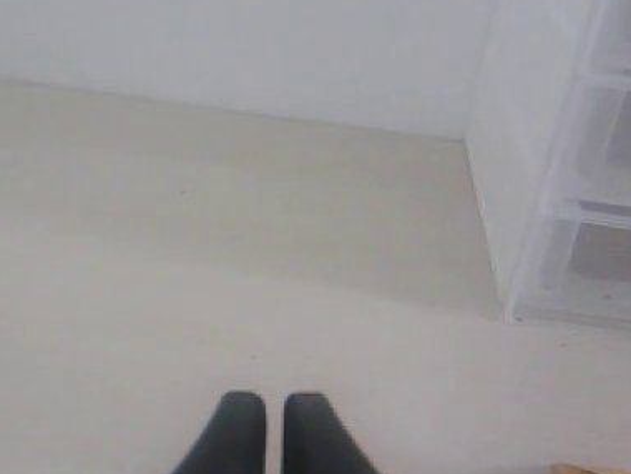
Operator: From the camera's point of view, which is nearer: the surface at x=397, y=261 or the surface at x=341, y=433?
1) the surface at x=397, y=261
2) the surface at x=341, y=433
Robot: 2
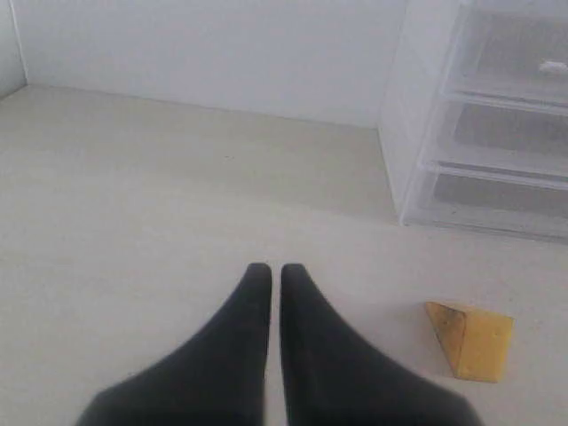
Operator: From the camera's point of view, which is nearer: the sponge @ x=470, y=341 or the surface at x=542, y=52?
1) the surface at x=542, y=52
2) the sponge @ x=470, y=341
Robot: 2
